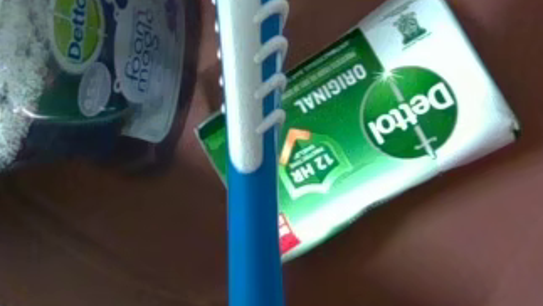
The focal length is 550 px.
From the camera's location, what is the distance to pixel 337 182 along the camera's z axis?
0.568 feet

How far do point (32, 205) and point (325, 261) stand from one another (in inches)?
4.97

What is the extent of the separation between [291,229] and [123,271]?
8.1cm

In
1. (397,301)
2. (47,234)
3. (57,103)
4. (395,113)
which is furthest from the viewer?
(47,234)

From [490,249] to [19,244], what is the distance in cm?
16.7

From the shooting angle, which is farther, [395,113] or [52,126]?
[395,113]

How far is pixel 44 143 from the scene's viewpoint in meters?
0.14

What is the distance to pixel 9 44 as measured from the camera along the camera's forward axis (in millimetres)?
117

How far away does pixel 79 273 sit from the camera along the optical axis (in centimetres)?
19.8

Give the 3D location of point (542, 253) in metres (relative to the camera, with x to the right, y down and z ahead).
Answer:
(0.091, 0.034, 0.187)

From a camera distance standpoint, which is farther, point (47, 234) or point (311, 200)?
point (47, 234)

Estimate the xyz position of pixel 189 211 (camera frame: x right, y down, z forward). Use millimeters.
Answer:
(-33, 23, 215)

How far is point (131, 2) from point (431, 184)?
117mm

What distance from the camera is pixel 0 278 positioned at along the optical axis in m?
0.16

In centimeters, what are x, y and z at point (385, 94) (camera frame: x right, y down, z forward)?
(3.4, -1.7, 17.0)

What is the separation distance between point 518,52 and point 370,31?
5.6 centimetres

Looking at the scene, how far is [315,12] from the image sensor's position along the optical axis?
20.8 cm

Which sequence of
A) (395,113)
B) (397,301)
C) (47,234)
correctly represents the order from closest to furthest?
(395,113)
(397,301)
(47,234)

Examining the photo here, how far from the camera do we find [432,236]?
19.5cm

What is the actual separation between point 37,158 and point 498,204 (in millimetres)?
149

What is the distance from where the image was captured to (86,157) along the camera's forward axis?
160mm

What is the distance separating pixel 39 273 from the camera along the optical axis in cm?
17.8

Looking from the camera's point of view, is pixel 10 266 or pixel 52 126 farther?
pixel 10 266
